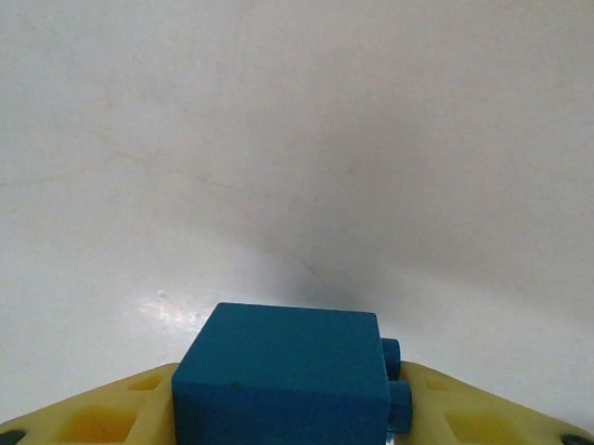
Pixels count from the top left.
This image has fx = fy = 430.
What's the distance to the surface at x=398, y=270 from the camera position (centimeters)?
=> I'd estimate 12.7 cm.
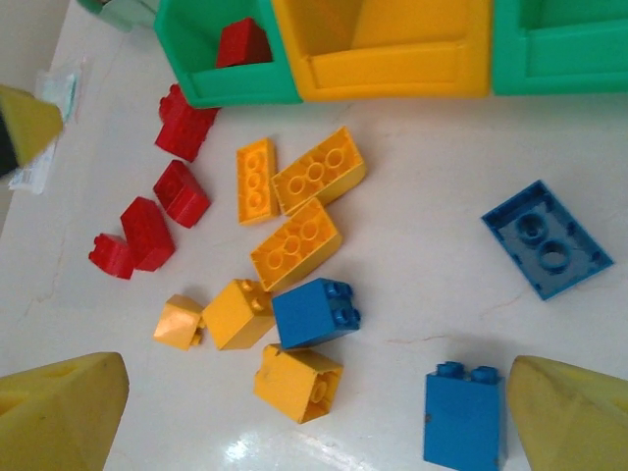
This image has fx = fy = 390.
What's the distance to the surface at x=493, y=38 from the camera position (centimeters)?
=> I'd estimate 17.7 cm.
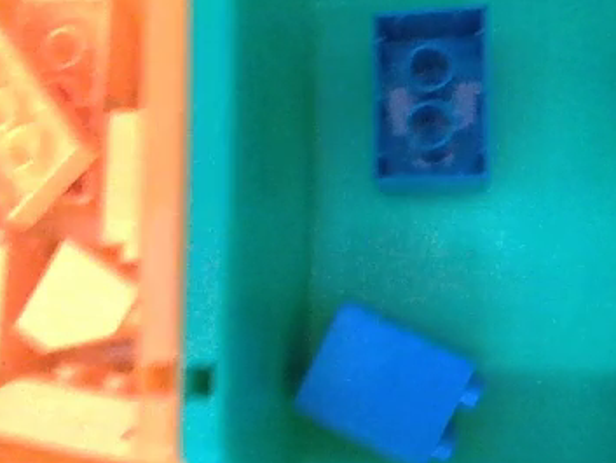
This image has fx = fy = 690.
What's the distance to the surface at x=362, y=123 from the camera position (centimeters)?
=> I'd estimate 21.6 cm.
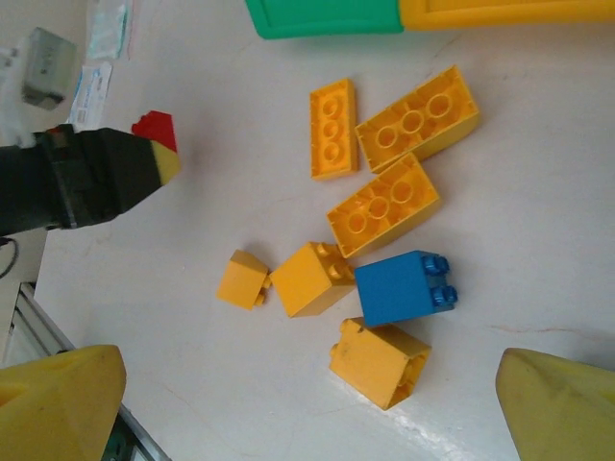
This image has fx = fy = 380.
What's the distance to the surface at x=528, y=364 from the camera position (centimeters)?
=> I'd estimate 8.2 cm.
